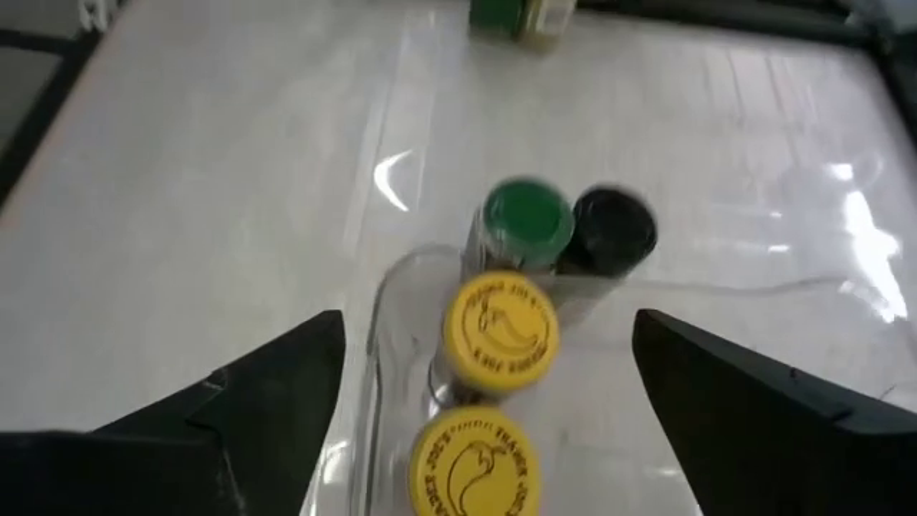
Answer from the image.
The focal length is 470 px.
Question: Is the green-lidded jar near x=523, y=215 located on the left relative to the gripper in this image?
[a] No
[b] Yes
Answer: a

Question: In 3D, how far are the fingertips from the black-lidded jar near x=613, y=228?
[a] 28.0 cm
[b] 14.2 cm
Answer: b

Question: What is the remaining forward travel for the fingers to reach the green-lidded jar near x=523, y=215?
[a] 12.1 cm
[b] 19.1 cm
Answer: a

